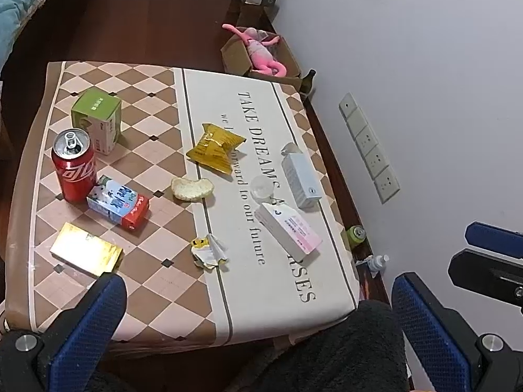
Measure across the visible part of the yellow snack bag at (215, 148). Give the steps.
Actual span: about 7.2 cm
Edges: (207, 166), (224, 129)
Span in pixels = sqrt((224 - 207)^2 + (166 - 129)^2) = 41 px
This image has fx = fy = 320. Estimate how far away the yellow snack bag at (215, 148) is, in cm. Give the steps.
Distance from the camera = focal length * actual span / span in pixels = 320 * 7.2 / 41 = 56.2 cm
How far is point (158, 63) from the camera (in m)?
1.345
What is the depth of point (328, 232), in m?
0.586
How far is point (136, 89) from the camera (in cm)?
62.0
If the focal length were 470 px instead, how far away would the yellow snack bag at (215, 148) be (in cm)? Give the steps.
Distance from the camera = focal length * actual span / span in pixels = 470 * 7.2 / 41 = 82.5 cm
